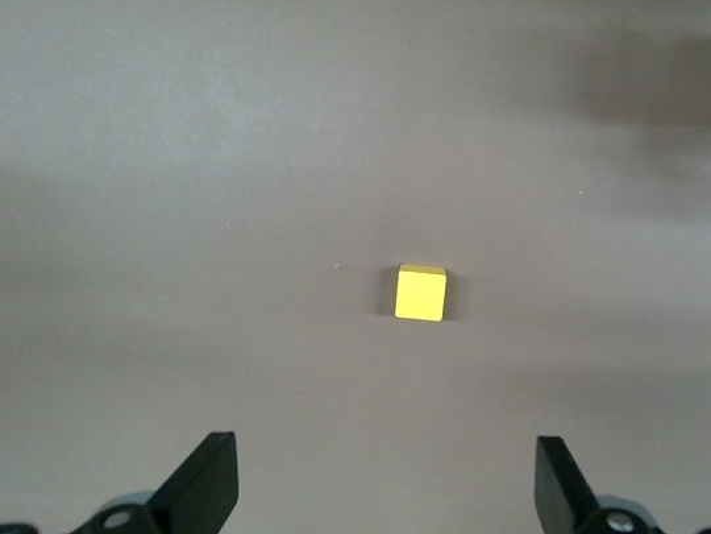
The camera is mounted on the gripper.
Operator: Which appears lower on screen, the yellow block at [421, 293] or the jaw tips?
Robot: the jaw tips
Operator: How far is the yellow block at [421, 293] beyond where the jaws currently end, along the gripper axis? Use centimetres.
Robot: 37.3
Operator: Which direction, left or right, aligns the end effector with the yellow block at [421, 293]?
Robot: right
